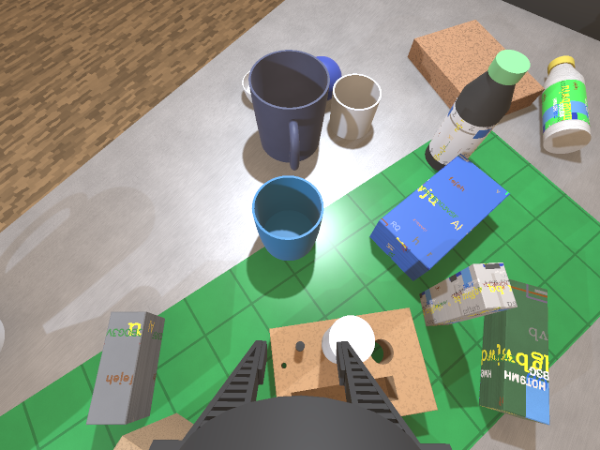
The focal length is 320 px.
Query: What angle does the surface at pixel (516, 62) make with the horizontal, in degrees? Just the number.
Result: 0
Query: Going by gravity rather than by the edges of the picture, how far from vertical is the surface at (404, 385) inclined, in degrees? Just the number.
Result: 90
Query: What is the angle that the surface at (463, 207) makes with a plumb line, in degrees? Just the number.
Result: 90
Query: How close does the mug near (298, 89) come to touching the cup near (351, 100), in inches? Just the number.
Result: 0.6
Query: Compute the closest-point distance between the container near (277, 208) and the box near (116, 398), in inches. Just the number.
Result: 4.9
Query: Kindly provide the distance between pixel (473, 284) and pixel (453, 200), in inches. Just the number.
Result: 4.9
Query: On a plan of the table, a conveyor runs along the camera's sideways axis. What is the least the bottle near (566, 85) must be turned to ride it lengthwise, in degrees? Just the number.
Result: 74
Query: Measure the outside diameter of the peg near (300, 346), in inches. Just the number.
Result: 0.3
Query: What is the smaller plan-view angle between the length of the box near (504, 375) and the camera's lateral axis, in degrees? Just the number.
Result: 73
